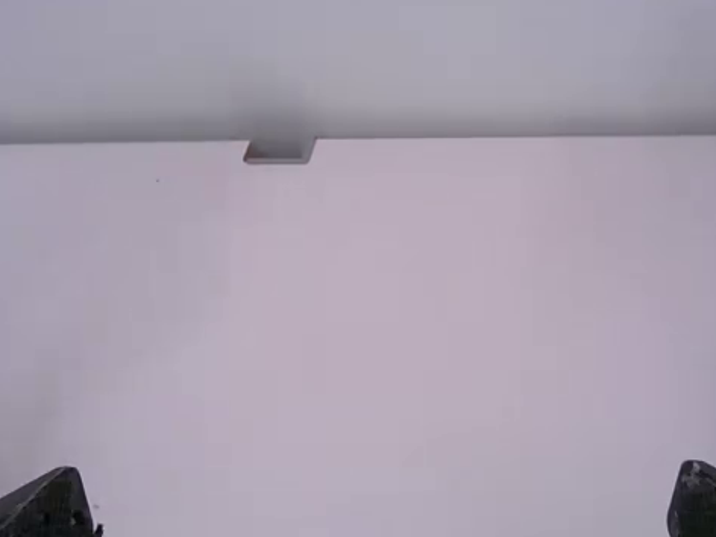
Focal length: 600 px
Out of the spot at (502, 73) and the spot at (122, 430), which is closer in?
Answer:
the spot at (122, 430)
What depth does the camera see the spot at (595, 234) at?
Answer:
0.429 m
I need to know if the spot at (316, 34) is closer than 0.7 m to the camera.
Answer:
yes
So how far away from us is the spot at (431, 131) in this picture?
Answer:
0.545 m
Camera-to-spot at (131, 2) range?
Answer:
0.496 m
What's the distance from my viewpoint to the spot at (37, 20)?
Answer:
0.529 m
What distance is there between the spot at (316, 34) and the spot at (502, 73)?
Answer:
0.155 m
